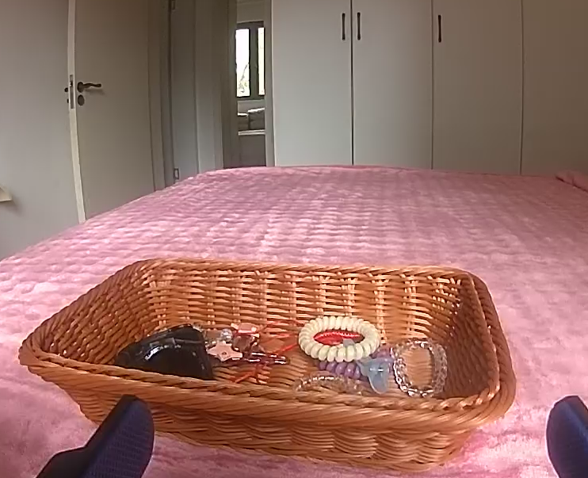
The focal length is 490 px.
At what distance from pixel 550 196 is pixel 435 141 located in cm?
114.0

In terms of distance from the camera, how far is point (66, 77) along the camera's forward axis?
7.034 feet

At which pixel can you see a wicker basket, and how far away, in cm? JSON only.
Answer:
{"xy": [277, 430], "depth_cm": 23.7}

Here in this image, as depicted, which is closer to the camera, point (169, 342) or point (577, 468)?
point (577, 468)

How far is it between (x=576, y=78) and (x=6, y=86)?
2525mm

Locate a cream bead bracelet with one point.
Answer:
(338, 338)

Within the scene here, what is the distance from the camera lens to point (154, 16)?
114.11 inches

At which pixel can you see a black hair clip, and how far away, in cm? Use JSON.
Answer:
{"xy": [168, 354], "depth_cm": 28.0}

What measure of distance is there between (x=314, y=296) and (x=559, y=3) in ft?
7.031

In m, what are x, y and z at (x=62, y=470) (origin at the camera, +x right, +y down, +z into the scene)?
(-0.043, 0.040, 0.073)

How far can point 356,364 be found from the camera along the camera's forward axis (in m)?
0.299

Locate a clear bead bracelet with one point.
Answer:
[420,368]

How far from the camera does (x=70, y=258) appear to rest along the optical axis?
652mm

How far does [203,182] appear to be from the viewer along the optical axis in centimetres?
132.6

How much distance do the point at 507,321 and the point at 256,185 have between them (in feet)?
2.918

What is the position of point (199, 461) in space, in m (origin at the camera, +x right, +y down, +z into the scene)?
(-0.057, 0.124, 0.254)

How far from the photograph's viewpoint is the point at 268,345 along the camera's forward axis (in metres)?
0.372

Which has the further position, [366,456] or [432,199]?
[432,199]

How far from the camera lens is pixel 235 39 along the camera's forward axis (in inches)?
160.90

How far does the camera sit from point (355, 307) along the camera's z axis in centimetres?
38.0

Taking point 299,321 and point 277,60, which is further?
point 277,60
